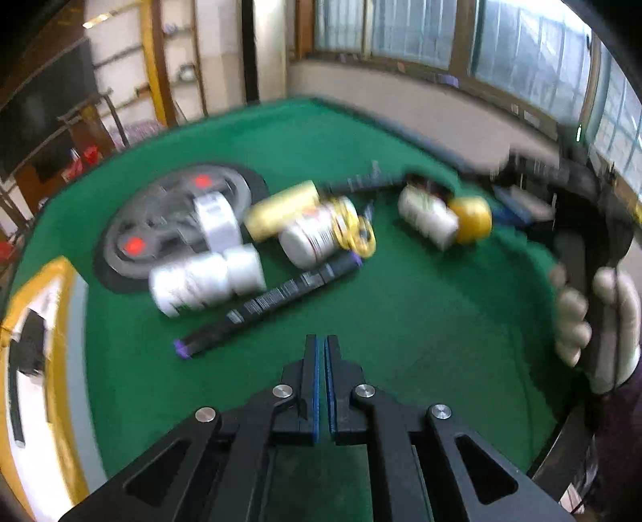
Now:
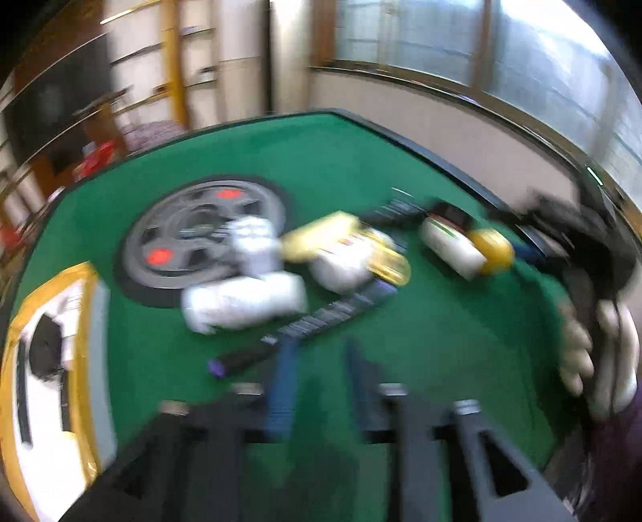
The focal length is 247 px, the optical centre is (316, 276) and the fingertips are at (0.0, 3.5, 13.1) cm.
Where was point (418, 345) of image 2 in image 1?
[390, 318]
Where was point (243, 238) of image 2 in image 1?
[203, 216]
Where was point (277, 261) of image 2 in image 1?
[238, 238]
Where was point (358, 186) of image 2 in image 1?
[333, 167]
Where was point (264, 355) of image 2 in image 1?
[225, 333]
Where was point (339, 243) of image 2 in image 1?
[302, 215]
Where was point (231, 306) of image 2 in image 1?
[191, 285]
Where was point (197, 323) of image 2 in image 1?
[162, 306]
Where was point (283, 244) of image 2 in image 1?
[245, 220]
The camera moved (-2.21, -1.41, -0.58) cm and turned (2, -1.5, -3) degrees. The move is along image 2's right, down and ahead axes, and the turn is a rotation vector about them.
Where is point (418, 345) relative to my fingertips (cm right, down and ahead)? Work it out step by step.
Same point in image 1: (390, 318)
Lens distortion: too large to triangulate
Depth by eye ≈ 17.7 cm
Right of the camera ≈ 7.9 cm
Down from the camera ≈ 5.3 cm
Offset = (right, down, depth) - fingertips = (7.9, 5.3, 17.7) - (0.0, 3.5, 13.1) = (7.9, 1.8, 4.6) cm
Between the fingers? no
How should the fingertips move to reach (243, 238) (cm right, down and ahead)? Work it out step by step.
Same point in image 1: (203, 216)
Lens distortion: too large to triangulate
Depth by eye ≈ 17.6 cm
Right of the camera ≈ -5.4 cm
Down from the camera ≈ -2.8 cm
Offset = (right, down, depth) - fingertips = (-5.4, -2.8, 17.6) - (0.0, 3.5, 13.1) = (-5.4, -6.3, 4.5) cm
Between the fingers? no
